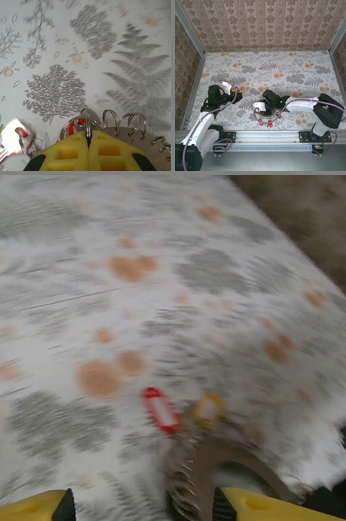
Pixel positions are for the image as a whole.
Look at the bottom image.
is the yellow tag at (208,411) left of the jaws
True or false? False
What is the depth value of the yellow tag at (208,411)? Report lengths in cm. 33.7 cm
